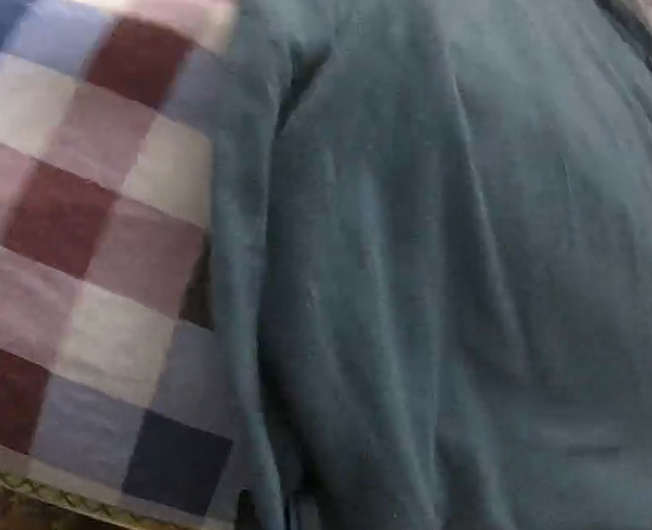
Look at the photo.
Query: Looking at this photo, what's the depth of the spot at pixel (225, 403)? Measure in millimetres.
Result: I'd estimate 107 millimetres.
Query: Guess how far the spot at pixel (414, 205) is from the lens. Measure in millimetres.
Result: It's roughly 127 millimetres from the lens.
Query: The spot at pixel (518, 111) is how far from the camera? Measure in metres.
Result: Maybe 0.15 metres.
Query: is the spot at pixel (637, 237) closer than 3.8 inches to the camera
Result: No.
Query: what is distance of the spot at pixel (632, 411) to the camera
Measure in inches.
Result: That's 6 inches.
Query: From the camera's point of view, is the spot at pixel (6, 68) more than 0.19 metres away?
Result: No.
